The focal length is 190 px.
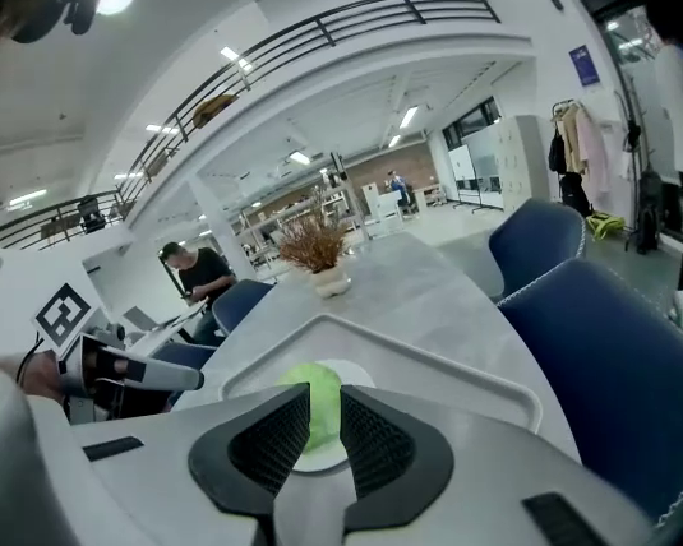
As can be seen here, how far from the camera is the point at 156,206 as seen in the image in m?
2.600

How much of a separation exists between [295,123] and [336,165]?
1.470 m

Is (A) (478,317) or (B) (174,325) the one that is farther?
(B) (174,325)

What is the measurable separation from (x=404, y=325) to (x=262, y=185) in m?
2.759

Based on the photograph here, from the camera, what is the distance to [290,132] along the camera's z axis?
2941 millimetres

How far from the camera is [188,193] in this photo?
9.963 feet

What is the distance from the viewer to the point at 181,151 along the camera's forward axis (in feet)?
6.964

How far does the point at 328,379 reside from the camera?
0.636 ft

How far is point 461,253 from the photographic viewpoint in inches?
100.92

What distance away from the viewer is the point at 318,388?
0.596ft

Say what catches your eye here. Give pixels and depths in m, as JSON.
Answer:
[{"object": "vegetable", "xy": [317, 380], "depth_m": 0.189}]

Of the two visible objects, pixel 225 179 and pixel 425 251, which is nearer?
pixel 425 251

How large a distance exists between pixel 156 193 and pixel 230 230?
172.8cm

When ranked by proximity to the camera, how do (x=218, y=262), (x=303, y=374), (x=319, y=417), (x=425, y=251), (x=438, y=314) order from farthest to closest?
(x=218, y=262), (x=425, y=251), (x=438, y=314), (x=303, y=374), (x=319, y=417)

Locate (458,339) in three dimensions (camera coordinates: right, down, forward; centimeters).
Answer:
(17.5, 9.4, 25.5)

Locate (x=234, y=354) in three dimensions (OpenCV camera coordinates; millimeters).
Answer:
(-281, 211, 435)

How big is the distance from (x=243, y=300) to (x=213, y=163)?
9.686 ft

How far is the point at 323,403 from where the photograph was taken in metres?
0.173
